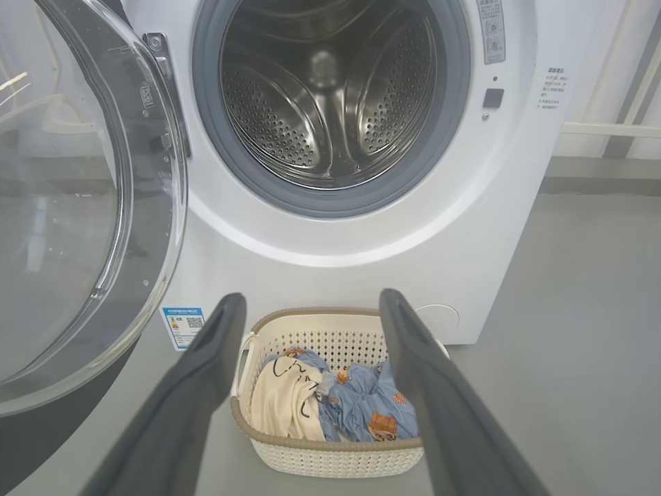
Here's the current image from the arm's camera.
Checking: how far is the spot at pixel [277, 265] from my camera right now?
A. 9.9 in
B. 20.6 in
B
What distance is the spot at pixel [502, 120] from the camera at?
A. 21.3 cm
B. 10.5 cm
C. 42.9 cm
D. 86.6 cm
C
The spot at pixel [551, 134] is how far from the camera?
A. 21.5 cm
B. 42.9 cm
B
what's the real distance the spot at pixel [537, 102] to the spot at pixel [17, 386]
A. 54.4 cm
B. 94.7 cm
A
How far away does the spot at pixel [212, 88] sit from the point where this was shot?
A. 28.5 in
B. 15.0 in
B
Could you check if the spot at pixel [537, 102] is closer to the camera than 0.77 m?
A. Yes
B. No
A
